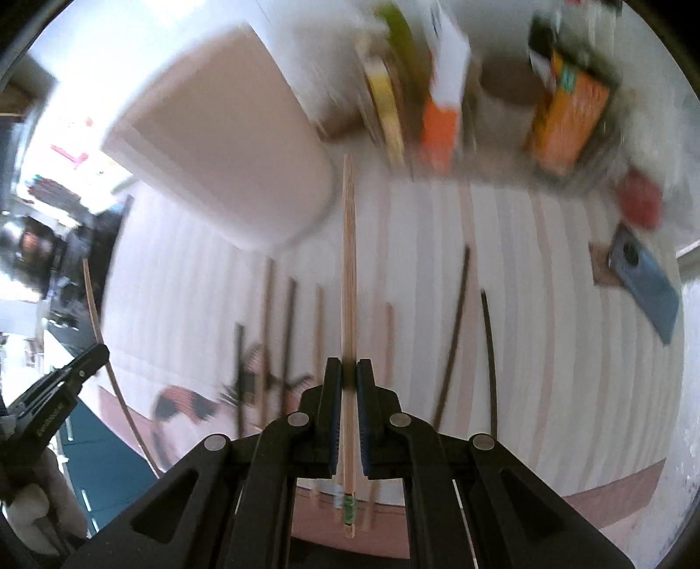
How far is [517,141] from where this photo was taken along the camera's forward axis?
0.665 feet

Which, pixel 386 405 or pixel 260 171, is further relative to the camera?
pixel 260 171

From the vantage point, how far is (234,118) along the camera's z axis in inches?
4.74

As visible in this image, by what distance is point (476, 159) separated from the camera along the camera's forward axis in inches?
8.98

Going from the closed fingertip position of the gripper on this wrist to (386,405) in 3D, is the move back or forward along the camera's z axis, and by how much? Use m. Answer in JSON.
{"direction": "back", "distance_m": 0.043}

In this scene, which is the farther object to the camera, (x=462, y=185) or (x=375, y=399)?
(x=462, y=185)

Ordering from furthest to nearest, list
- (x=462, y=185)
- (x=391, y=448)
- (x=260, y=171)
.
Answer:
1. (x=462, y=185)
2. (x=260, y=171)
3. (x=391, y=448)

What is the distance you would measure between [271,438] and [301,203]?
19.8 centimetres

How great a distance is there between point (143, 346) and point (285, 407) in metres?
0.25

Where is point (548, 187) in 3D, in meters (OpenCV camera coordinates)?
(0.207, -0.116, 0.211)

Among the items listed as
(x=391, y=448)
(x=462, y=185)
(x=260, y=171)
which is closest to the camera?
(x=391, y=448)

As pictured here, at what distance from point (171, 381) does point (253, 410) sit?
5.34 inches

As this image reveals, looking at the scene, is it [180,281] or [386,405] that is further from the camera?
[180,281]

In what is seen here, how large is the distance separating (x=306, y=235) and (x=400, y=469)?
0.22 meters

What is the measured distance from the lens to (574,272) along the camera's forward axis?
0.649 feet

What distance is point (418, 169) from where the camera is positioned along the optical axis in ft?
0.77

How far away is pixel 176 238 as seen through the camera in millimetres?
301

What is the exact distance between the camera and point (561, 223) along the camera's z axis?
0.675ft

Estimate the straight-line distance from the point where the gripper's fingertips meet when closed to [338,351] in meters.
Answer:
0.09

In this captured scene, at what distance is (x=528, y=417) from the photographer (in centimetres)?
18.3

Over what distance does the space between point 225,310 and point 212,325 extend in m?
0.02

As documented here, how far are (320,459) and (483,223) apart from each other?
0.23m

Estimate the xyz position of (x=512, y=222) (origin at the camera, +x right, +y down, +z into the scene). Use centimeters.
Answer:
(15.0, -7.1, 21.5)

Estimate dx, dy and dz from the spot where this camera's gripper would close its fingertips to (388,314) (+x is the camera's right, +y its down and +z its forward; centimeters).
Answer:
(2.6, -2.2, 8.6)

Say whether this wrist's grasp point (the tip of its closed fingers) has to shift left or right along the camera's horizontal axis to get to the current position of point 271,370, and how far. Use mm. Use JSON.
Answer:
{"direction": "left", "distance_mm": 79}

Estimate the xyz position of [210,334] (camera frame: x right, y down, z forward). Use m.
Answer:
(-0.157, 0.041, 0.256)

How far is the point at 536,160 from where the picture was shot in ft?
0.68
